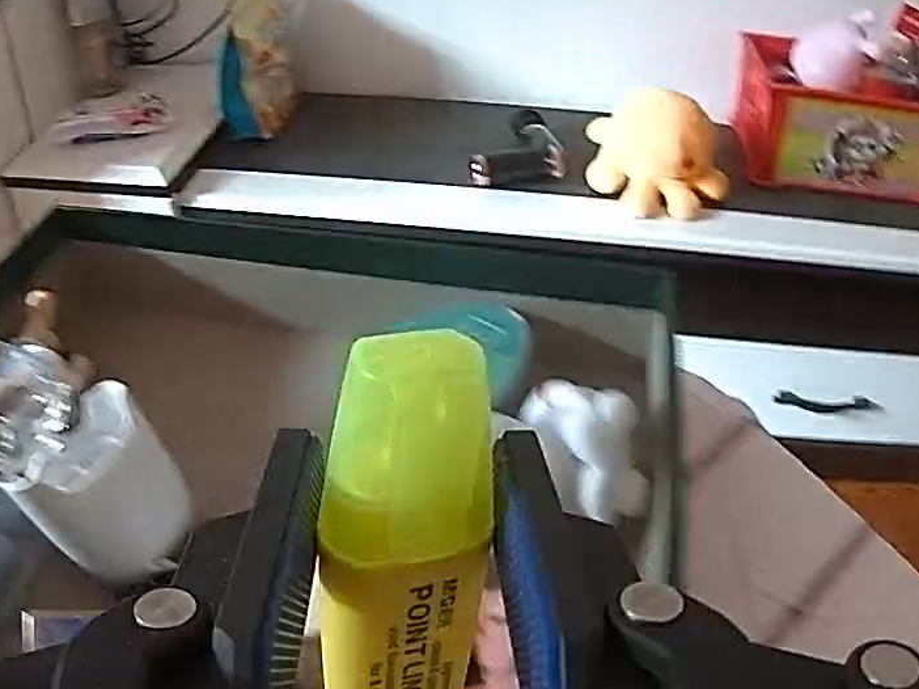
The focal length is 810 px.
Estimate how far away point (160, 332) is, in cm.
35.1
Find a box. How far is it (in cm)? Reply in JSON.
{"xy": [825, 142], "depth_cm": 99.9}
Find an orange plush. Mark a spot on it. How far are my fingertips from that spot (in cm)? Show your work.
Where the fingertips would meet: at (406, 478), depth: about 12.9 cm
Orange plush: at (659, 142), depth: about 97.7 cm
Forward = object depth - fingertip depth = 97.7 - 12.9 = 84.8 cm
Right of the fingertips: about 32.7 cm
Down from the fingertips: about -18.0 cm
Total distance = sqrt(forward^2 + right^2 + down^2) = sqrt(84.8^2 + 32.7^2 + (-18.0)^2) = 92.7 cm
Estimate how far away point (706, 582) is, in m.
0.239
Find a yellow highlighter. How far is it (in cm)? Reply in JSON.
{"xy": [411, 478], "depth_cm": 10.1}
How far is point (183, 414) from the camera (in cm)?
31.0
